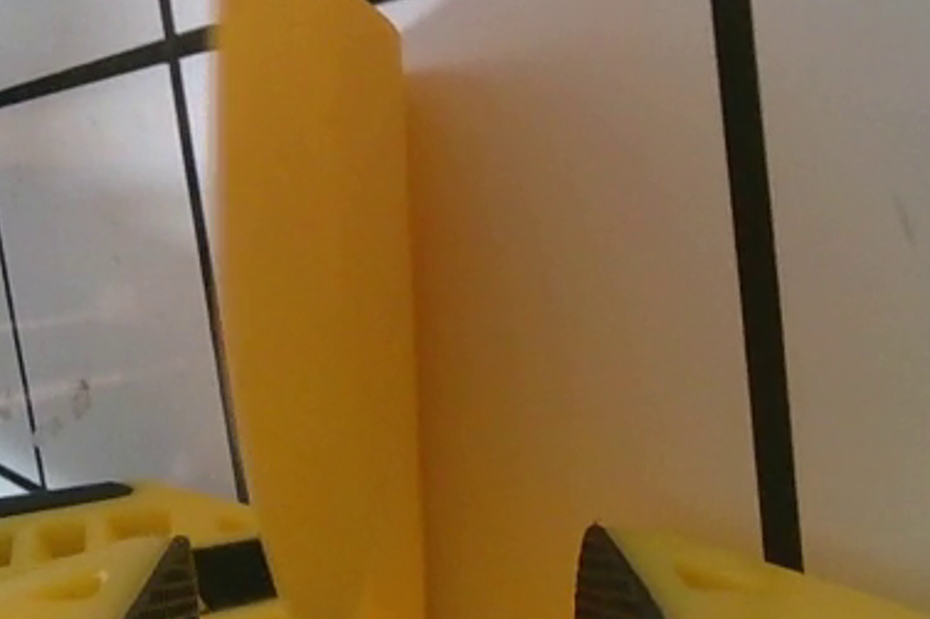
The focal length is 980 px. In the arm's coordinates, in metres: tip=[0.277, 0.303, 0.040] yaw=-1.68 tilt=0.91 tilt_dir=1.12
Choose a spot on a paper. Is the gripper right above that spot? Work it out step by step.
Paper: at (321, 363)
Going straight down, the gripper lands at: (578, 490)
Offset right in the picture ≈ -0.012 m
Offset up in the picture ≈ 0.018 m
Picture right, in the arm's axes = (cos(yaw), sin(yaw)) = (cos(-1.68), sin(-1.68)) = (-0.109, -0.994)
Picture up, in the arm's axes = (-sin(yaw), cos(yaw)) = (0.994, -0.109)
Move = offset right × picture right + offset up × picture up = -0.012 × (-0.109, -0.994) + 0.018 × (0.994, -0.109) = (0.019, 0.010) m
New position = tip + move = (0.277, 0.303) + (0.019, 0.010) = (0.296, 0.313) m
Distance to move = √(0.019² + 0.010²) = 0.021 m
Lined up (within 0.02 m)? 0.021 ≥ 0.02, so no
